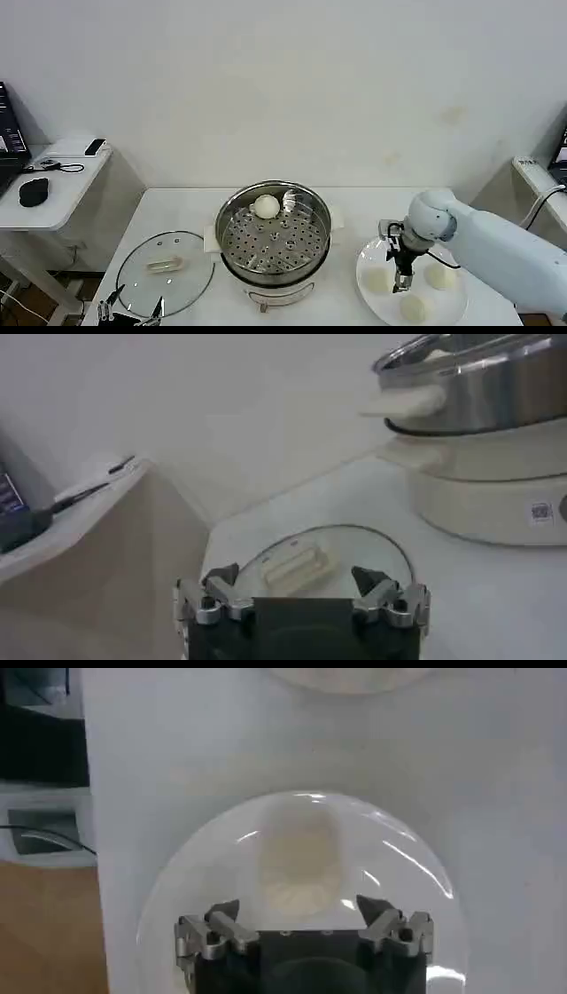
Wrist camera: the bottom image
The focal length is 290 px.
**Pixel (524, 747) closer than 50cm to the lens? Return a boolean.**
True

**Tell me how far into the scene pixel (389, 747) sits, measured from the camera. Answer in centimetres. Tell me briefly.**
That's 30.2cm.

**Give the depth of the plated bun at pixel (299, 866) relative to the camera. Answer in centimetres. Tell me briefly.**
Roughly 28.9cm from the viewpoint.

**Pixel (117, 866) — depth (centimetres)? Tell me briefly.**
Estimated at 28.7cm.

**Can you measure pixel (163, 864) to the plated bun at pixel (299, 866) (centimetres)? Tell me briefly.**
Around 13.7cm, point to point.

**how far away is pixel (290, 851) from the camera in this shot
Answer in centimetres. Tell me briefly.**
About 28.5cm from the camera.

